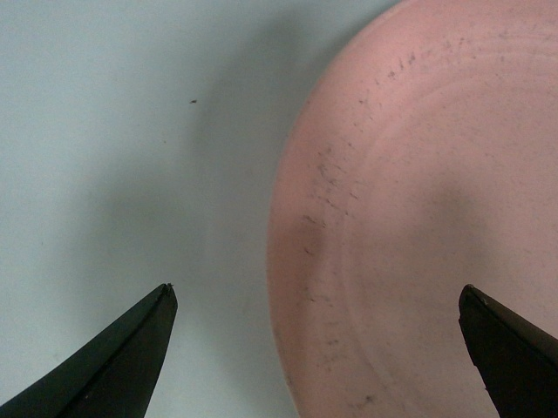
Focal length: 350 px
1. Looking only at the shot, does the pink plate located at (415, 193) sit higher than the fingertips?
yes
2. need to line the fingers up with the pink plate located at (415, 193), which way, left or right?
right
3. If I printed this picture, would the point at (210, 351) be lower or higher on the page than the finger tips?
lower
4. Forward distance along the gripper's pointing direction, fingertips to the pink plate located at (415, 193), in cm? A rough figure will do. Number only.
6
